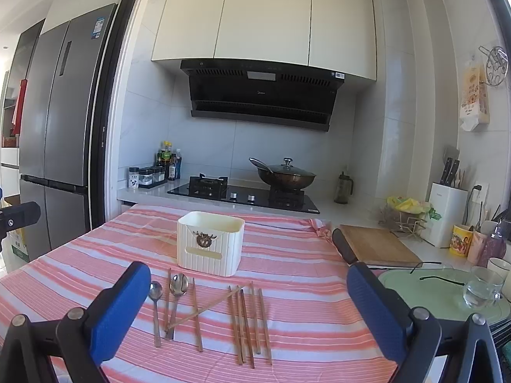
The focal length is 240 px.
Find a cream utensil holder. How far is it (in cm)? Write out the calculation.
Position in the image: (210, 248)
Endpoints: (177, 238), (241, 248)
Size in pixels = √((241 − 177)² + (248 − 238)²) = 65 px
Real size ≈ 16.7 cm
Distance from the camera = focal length × real size / size in pixels = 240 × 16.7 / 65 = 61.7 cm
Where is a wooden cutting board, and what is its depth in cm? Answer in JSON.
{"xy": [378, 246], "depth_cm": 67.2}
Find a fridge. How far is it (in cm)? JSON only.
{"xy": [58, 141], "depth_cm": 102.6}
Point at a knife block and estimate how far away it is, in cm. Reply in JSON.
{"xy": [446, 218], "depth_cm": 69.5}
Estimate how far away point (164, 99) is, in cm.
144.9
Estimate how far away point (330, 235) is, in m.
0.933
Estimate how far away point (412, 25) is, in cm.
83.3
